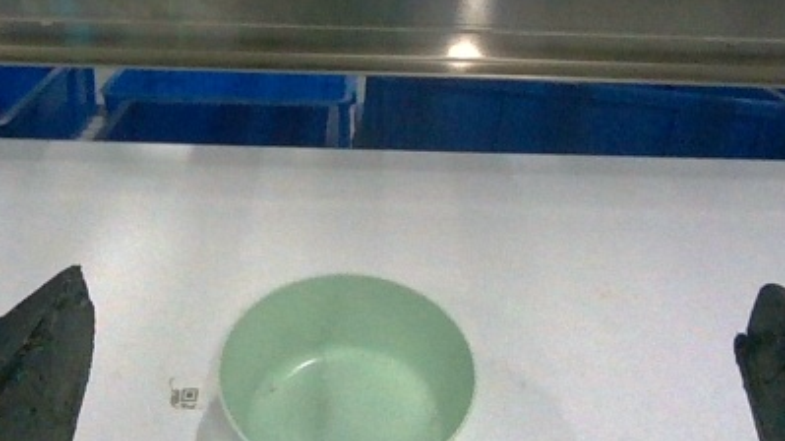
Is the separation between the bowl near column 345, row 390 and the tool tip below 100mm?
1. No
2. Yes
1.
